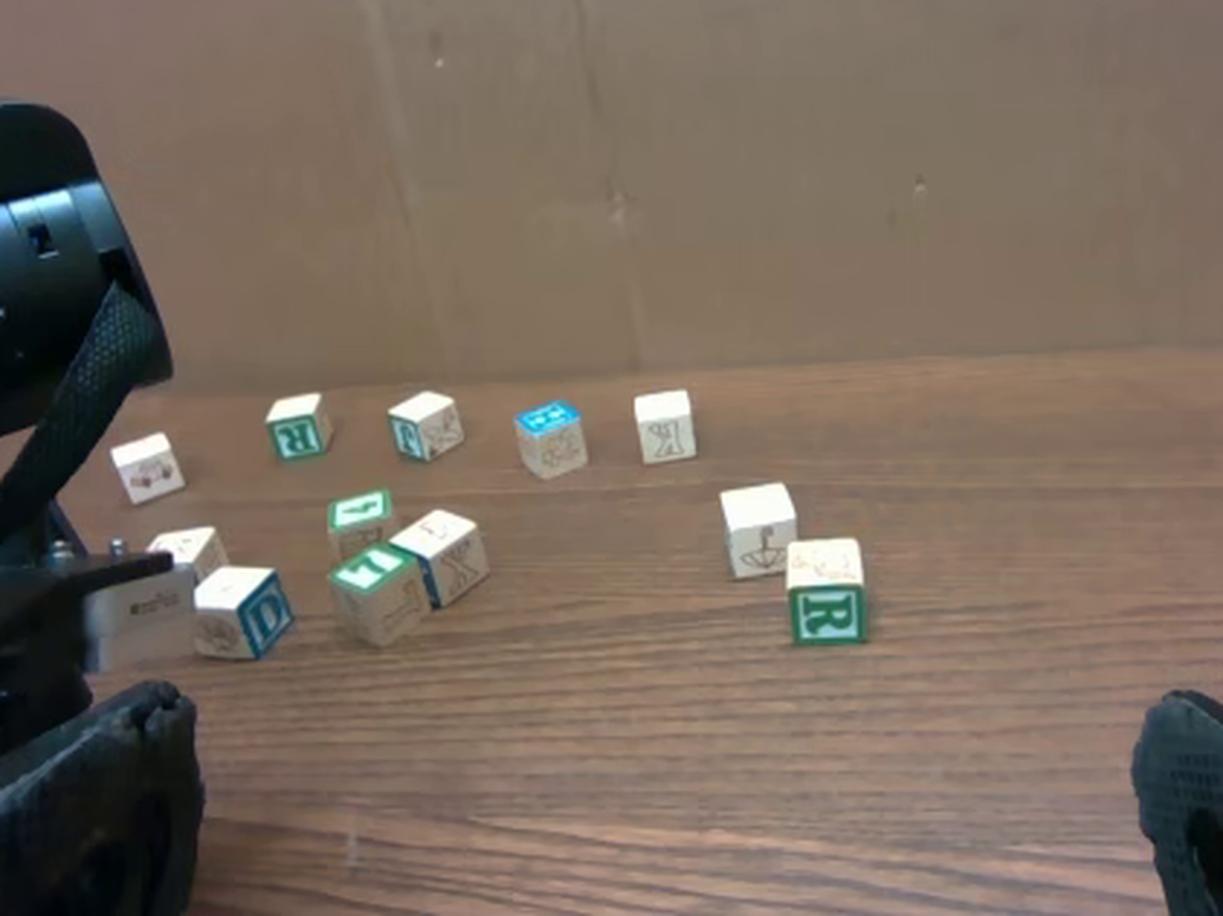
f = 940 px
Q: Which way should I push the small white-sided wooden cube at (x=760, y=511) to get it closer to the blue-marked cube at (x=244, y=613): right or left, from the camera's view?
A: Left.
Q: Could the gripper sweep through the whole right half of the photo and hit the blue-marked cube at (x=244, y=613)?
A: No.
